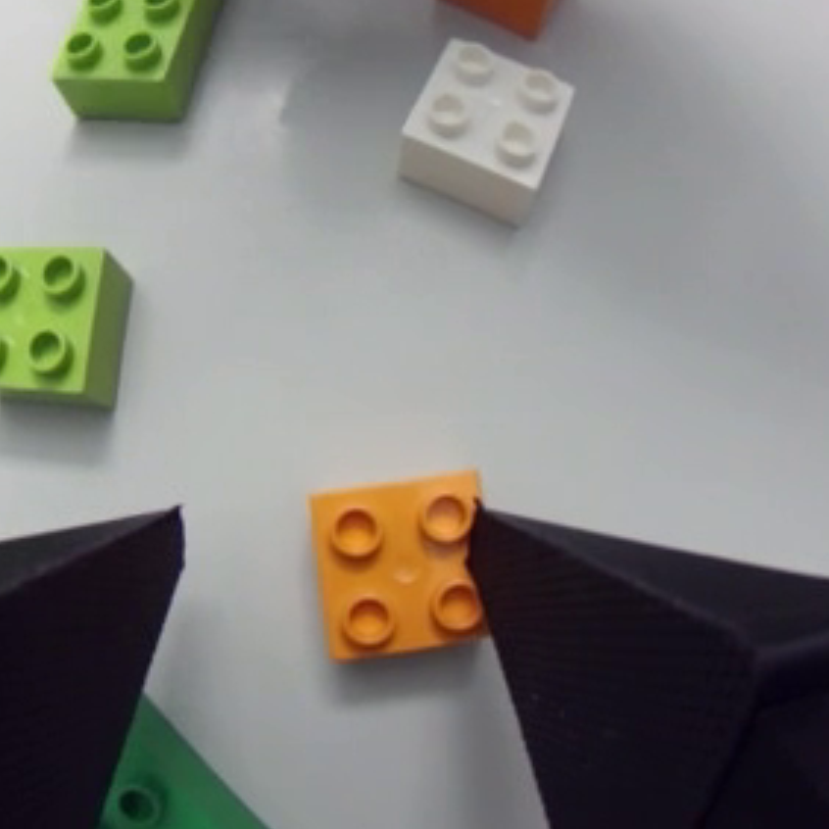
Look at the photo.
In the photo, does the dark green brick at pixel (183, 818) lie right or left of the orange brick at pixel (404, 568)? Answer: left
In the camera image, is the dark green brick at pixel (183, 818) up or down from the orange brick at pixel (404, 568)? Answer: down
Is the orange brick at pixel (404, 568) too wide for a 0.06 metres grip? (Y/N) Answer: N
